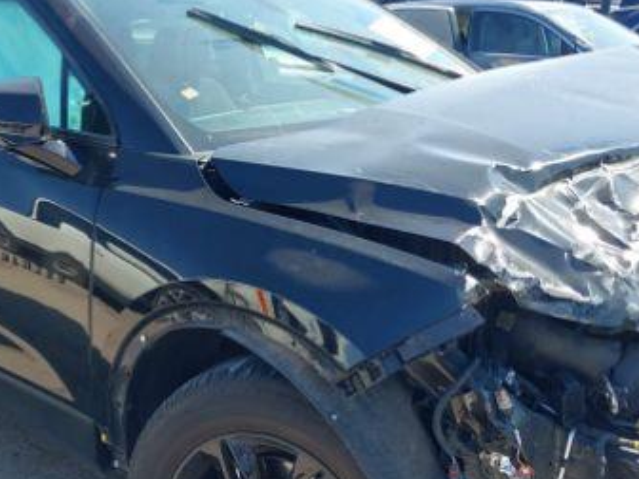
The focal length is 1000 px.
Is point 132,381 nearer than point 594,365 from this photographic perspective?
No

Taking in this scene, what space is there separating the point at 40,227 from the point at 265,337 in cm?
93

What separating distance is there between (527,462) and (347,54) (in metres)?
1.90

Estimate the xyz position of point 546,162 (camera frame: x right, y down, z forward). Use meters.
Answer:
(0.56, -0.19, 2.56)

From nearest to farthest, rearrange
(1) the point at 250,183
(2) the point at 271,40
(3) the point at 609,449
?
(3) the point at 609,449, (1) the point at 250,183, (2) the point at 271,40

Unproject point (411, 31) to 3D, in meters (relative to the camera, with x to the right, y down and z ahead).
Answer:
(0.38, -0.87, 4.33)

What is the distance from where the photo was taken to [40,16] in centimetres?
319

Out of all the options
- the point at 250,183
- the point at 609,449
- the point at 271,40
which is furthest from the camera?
the point at 271,40

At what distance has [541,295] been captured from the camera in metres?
2.23

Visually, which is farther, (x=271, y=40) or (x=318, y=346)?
(x=271, y=40)

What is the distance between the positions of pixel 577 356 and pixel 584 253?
233 millimetres

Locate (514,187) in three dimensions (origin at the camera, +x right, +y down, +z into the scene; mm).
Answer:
(465, -123, 2462)

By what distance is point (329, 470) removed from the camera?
2412mm

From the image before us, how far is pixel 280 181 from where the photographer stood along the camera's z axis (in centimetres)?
256

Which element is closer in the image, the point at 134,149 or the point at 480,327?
the point at 480,327

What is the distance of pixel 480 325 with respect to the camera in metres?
2.17

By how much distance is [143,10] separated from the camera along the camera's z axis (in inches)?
130

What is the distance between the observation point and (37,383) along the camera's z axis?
10.5 feet

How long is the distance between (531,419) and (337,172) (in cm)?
76

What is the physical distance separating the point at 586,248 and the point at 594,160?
423mm

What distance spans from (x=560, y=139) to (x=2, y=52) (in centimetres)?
187

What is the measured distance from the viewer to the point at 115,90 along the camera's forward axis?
9.66 ft

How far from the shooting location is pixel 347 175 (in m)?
2.48
